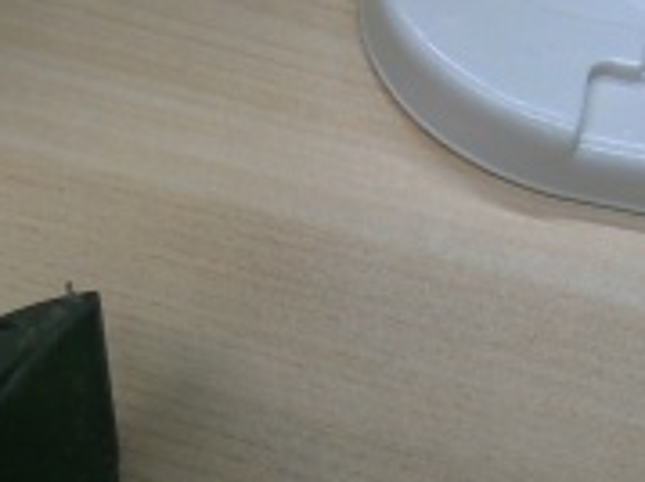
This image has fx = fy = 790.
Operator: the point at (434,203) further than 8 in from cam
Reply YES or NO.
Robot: NO
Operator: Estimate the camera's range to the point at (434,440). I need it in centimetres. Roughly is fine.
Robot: It's roughly 10 cm from the lens.
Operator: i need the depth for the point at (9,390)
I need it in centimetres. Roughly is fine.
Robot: The point at (9,390) sits about 7 cm away.
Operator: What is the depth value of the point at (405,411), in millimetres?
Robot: Somewhere near 99 mm.
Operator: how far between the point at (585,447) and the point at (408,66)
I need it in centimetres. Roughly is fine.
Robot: The distance is about 6 cm.
